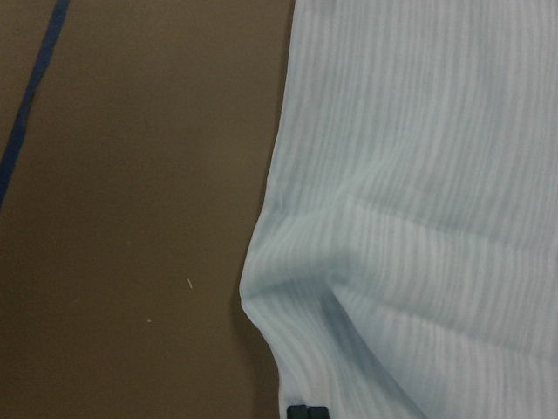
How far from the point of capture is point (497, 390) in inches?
6.44

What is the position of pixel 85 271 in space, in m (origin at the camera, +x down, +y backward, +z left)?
(0.031, -0.208, 0.099)

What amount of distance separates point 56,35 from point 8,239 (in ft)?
0.401

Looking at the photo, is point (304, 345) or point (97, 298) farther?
point (97, 298)

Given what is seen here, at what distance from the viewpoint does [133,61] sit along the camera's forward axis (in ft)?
0.741

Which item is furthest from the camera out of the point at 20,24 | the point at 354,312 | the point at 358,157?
the point at 20,24

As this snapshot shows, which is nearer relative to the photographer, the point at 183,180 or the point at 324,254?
the point at 324,254

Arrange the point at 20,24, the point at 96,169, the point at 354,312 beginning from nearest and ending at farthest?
1. the point at 354,312
2. the point at 96,169
3. the point at 20,24

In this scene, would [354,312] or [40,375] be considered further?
[40,375]

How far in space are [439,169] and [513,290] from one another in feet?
0.197

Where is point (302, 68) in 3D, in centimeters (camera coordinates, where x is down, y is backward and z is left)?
(-7.2, -20.5, -1.1)

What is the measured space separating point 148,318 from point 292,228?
0.273 ft

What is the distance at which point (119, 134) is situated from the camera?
21.9cm

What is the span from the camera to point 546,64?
0.185m

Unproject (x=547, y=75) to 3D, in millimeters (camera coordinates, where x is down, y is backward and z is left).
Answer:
(-62, -184, -122)

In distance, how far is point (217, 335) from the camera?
0.191m

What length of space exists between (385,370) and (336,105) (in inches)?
4.87

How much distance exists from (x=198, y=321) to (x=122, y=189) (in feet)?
0.262

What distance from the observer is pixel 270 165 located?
0.655 ft

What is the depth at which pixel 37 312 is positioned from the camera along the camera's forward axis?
0.209 metres

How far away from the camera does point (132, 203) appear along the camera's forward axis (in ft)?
0.690

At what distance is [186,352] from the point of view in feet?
0.629

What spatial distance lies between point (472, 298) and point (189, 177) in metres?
0.143
